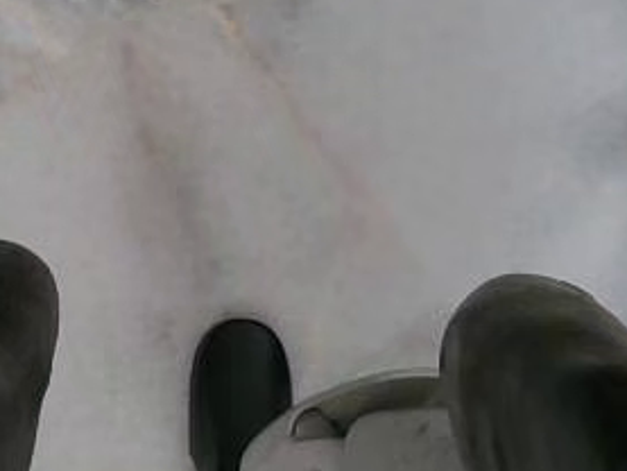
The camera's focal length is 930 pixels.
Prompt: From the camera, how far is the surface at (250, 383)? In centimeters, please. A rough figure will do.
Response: Around 61 cm

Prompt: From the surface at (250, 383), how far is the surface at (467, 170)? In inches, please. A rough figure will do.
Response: Around 9 in

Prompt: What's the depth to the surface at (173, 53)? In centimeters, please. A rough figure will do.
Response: Around 66 cm

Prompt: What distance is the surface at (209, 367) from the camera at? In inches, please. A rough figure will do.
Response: Around 24 in

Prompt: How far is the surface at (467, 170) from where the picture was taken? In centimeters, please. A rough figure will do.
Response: Around 69 cm

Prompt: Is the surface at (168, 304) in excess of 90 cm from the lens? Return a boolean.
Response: False

